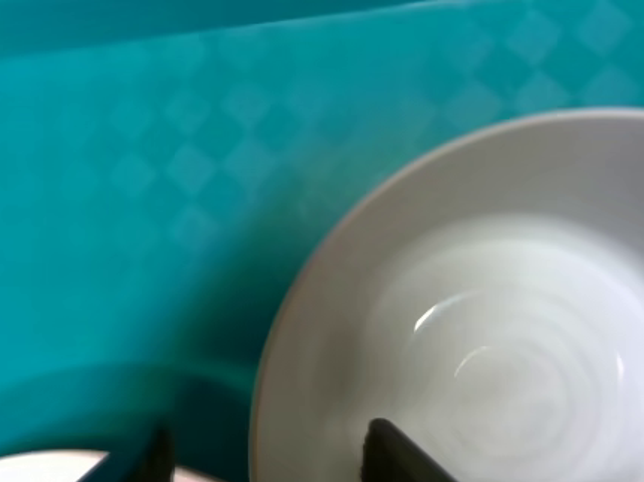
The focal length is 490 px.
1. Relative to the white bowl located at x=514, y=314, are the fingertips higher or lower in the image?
lower
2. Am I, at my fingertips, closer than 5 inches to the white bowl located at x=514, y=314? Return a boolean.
true
